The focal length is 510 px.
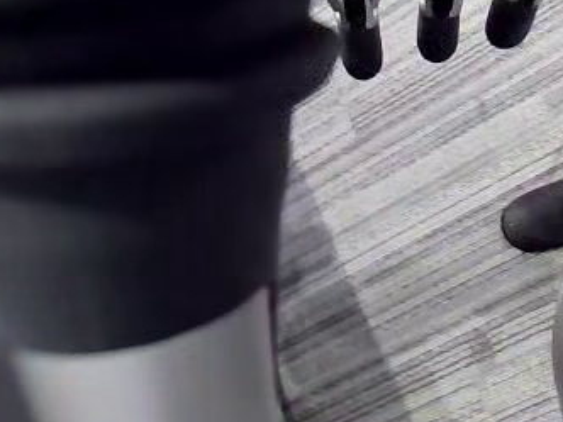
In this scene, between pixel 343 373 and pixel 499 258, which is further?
pixel 343 373

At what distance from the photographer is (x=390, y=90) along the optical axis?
26.74 inches

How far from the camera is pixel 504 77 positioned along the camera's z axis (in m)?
0.597

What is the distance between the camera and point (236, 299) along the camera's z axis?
70 mm

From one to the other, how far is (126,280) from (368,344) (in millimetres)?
658

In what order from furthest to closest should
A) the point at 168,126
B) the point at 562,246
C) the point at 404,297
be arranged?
the point at 404,297 → the point at 562,246 → the point at 168,126

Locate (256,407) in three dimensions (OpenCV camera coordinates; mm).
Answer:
(-3, 28, 79)

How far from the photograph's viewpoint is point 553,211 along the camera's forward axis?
1.726ft

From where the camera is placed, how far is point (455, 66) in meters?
0.630

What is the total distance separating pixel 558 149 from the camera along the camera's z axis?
1.843 feet

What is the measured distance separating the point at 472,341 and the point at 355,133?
1.025ft

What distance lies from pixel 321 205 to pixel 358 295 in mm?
134

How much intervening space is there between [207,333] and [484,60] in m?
0.639

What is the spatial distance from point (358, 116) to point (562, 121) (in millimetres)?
269

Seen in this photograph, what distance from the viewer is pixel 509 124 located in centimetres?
59.3

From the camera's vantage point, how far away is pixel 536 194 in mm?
551

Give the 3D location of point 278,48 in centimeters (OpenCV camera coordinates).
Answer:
(0.0, -1.8, 5.7)

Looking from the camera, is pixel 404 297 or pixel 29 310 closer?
pixel 29 310

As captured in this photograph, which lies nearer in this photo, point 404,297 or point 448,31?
point 448,31

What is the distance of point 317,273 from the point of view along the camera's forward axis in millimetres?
728

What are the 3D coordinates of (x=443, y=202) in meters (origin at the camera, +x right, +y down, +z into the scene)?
(0.207, -0.010, 0.637)

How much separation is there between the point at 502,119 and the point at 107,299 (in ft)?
2.040

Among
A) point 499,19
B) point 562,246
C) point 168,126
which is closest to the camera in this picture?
point 168,126
